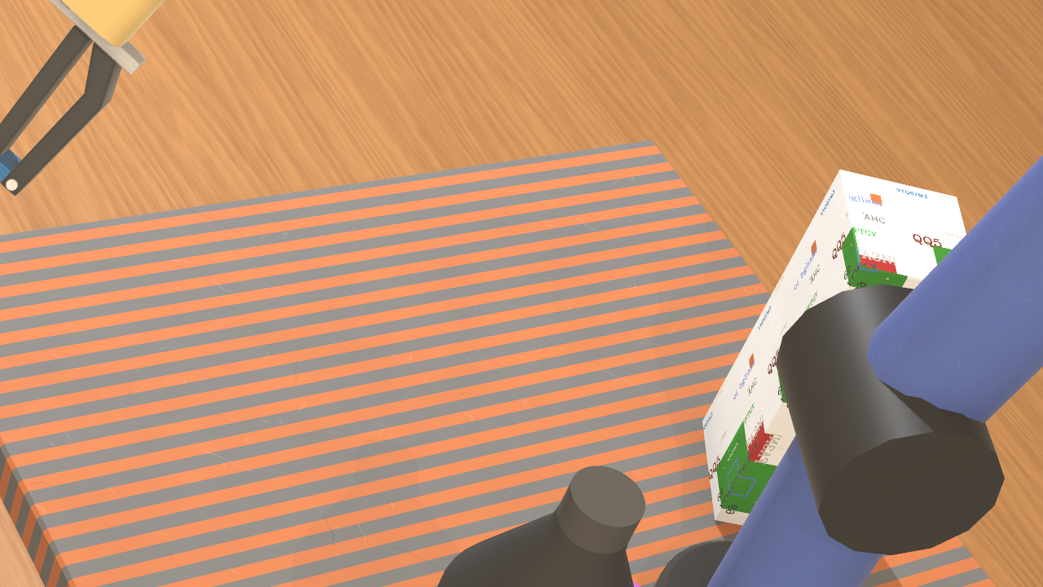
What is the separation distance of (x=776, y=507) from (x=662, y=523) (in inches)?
6.53

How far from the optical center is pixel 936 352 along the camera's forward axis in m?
1.088

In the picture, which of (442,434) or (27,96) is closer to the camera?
(27,96)

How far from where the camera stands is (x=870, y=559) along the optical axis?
117.8 centimetres

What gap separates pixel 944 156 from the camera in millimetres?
3019

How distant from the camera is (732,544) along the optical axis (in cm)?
122.5

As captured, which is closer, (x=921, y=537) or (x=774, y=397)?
(x=921, y=537)

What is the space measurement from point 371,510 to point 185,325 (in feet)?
0.514

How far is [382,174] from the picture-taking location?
2636mm

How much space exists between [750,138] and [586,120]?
0.222 metres

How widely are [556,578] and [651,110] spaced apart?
2.024 meters

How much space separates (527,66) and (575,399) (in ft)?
4.996

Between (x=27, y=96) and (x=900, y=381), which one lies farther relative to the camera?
(x=900, y=381)

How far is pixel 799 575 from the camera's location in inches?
46.48

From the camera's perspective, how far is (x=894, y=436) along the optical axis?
3.562 ft

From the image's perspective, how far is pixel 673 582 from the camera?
4.117 ft

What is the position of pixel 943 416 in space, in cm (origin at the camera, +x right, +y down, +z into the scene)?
(19.6, 5.7, 109.5)

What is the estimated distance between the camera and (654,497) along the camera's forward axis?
1347 millimetres

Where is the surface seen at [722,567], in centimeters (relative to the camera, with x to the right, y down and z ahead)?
(10.5, 14.3, 123.2)

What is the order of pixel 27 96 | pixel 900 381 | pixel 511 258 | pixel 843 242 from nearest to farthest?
pixel 27 96
pixel 900 381
pixel 843 242
pixel 511 258

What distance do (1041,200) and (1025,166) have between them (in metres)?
2.062

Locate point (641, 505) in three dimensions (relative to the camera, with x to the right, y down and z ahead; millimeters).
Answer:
(45, 80, 890)

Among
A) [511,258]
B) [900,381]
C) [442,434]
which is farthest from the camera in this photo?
[511,258]
